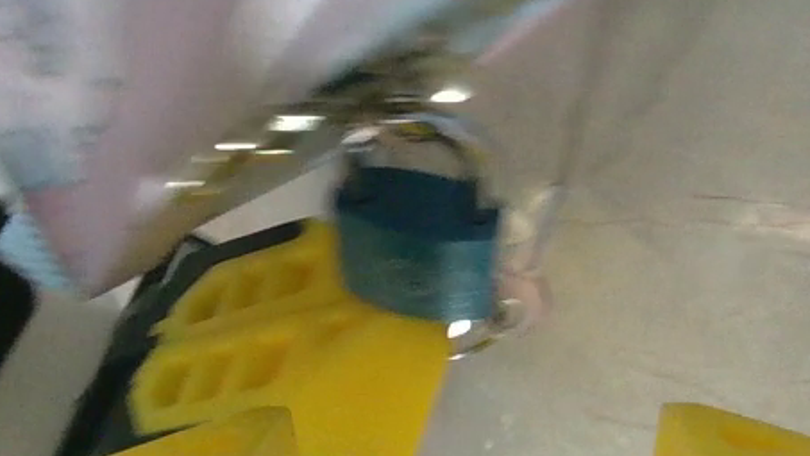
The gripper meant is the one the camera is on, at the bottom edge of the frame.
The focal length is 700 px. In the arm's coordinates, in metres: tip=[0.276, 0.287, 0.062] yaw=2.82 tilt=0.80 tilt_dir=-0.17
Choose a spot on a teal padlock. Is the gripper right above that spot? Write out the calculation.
Teal padlock: pixel (419, 236)
Spot straight below the gripper: (679, 263)
Gap right in the picture ≈ -0.015 m
Gap up in the picture ≈ 0.025 m
Picture right, in the arm's axes = (cos(yaw), sin(yaw)) = (cos(2.82), sin(2.82)) = (-0.949, 0.316)
Picture up, in the arm's axes = (-sin(yaw), cos(yaw)) = (-0.316, -0.949)
Move = gap right · picture right + gap up · picture up = -0.015 · (-0.949, 0.316) + 0.025 · (-0.316, -0.949) = (0.006, -0.028) m
New position = tip + move = (0.276, 0.287) + (0.006, -0.028) = (0.282, 0.259) m
Distance to move = √(0.006² + (-0.028)²) = 0.029 m
Lined up (within 0.02 m)? 0.029 ≥ 0.02, so no
